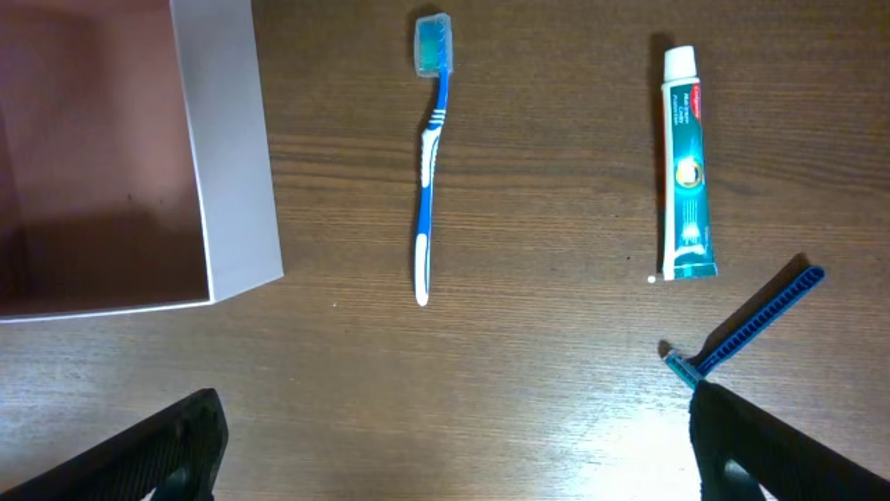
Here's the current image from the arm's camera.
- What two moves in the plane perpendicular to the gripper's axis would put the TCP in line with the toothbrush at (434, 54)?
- Left: 0.2 in / up: 2.5 in
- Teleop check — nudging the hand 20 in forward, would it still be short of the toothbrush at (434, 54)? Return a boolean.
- False
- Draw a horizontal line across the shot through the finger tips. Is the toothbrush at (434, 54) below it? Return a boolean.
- False
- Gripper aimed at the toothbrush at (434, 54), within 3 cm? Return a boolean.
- False
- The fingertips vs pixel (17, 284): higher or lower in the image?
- Lower
